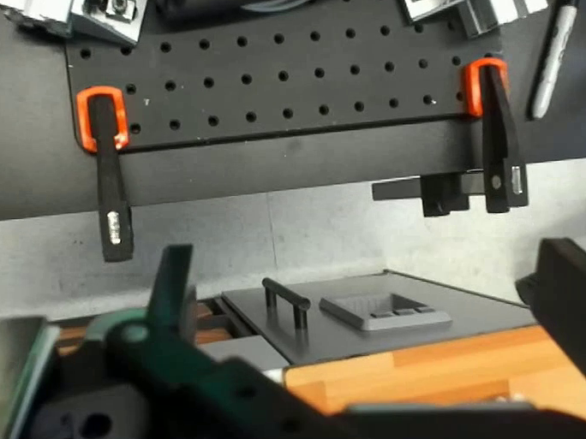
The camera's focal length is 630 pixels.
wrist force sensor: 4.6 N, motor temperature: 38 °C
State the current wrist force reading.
The wrist force sensor reads 4.6 N.
Which object lies further away from the lens, the black table at (273, 168) or the surface at (366, 350)?
surface at (366, 350)
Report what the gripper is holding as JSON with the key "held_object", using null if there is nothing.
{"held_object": null}
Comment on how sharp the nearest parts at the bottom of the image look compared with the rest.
The dark parts closest to the camera at the bottom are blurry, while the things farther away are clearer.
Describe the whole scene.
A black board with rows of holes lies on a dark table, held at its edge by two black and orange clamps. Below the table edge there is a pale floor, a grey panel with a black handle, and a light wooden surface. Blurry dark green and black parts fill much of the foreground.
